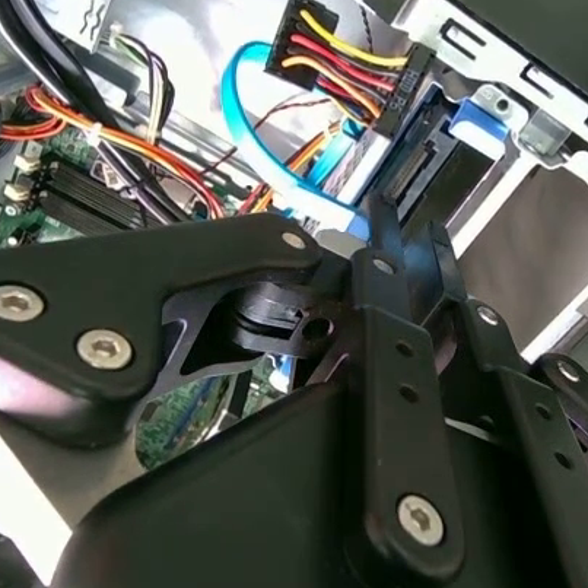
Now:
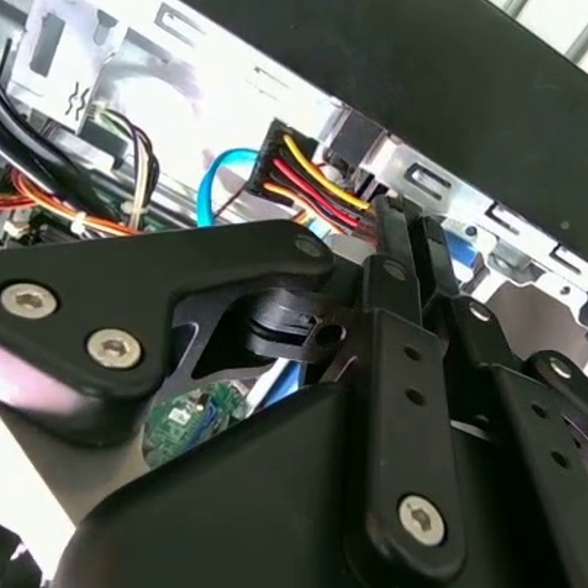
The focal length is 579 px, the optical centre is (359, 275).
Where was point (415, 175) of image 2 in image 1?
[449, 33]
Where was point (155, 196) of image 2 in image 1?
[168, 128]
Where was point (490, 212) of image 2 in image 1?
[525, 74]
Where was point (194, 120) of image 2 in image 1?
[208, 54]
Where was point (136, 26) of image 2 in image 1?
out of view
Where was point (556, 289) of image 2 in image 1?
out of view
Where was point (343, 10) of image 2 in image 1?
out of view
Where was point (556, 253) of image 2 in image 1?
out of view
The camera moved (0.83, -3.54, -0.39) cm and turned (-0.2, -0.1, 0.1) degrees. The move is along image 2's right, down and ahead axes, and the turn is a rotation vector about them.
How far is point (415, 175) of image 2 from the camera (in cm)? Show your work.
In image 1: (449, 33)
Lens distortion: small
Corrected for the turn = (449, 33) rotated by (0.2, 0.1, -0.1) degrees = (450, 30)
Shift in y = 30 - 175 = -145 px
Pixels from centre = 30 - 275 = -245 px
Depth = (focal length × move down - pixels from centre × move ahead) / shift = (579 × (-3.54) - (-245) × (-0.39)) / (-145) = (-2049.66 - 95.55) / (-145) = -2145.21 / (-145) = 14.8 cm
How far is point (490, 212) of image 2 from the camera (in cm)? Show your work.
In image 1: (525, 74)
Lens distortion: small
Corrected for the turn = (525, 74) rotated by (0.2, 0.1, -0.1) degrees = (526, 71)
Shift in y = 71 - 212 = -141 px
Pixels from centre = 71 - 275 = -204 px
Depth = (focal length × move down - pixels from centre × move ahead) / shift = (579 × (-3.54) - (-204) × (-0.39)) / (-141) = (-2049.66 - 79.56) / (-141) = -2129.22 / (-141) = 15.1 cm
